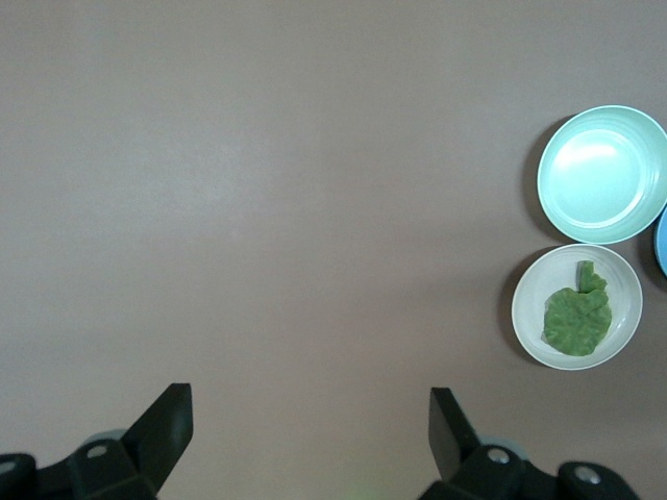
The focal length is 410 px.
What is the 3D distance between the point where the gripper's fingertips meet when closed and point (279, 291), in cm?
47.2

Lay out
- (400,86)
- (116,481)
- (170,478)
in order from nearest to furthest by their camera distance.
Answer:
(116,481) → (400,86) → (170,478)

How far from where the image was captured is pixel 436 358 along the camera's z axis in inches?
25.44

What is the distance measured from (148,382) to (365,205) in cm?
45.0

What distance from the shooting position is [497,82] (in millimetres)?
585

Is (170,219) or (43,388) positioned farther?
(43,388)

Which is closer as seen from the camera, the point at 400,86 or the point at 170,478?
the point at 400,86

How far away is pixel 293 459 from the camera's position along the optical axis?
0.671m

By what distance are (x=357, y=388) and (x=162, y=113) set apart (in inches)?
20.43

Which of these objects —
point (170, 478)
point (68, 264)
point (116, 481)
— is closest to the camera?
point (116, 481)

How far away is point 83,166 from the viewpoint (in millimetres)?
602

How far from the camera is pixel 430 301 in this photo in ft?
2.075

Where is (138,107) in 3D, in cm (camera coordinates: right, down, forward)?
(-29.2, -21.6, 59.0)

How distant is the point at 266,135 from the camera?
595 mm

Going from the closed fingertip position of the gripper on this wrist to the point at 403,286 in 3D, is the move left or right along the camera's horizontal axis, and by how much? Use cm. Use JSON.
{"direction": "right", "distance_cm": 11.4}

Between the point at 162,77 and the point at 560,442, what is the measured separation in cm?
85.2

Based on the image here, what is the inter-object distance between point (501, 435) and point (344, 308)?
34.1 centimetres

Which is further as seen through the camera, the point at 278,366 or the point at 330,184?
the point at 278,366

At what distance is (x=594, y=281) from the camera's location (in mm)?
614

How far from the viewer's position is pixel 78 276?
0.626 metres

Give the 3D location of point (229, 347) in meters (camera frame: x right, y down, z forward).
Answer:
(-0.170, 0.148, 0.643)

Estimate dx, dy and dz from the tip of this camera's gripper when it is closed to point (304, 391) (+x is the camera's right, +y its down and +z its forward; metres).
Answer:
(-0.041, 0.159, 0.489)

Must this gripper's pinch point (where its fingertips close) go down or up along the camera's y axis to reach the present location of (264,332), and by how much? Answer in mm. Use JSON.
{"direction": "down", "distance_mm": 62}

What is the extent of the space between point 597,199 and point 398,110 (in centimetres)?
32.8

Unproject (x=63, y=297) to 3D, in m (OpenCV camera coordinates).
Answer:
(-0.432, 0.068, 0.631)

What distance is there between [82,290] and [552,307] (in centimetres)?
73.6

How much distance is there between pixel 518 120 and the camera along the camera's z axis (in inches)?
23.34
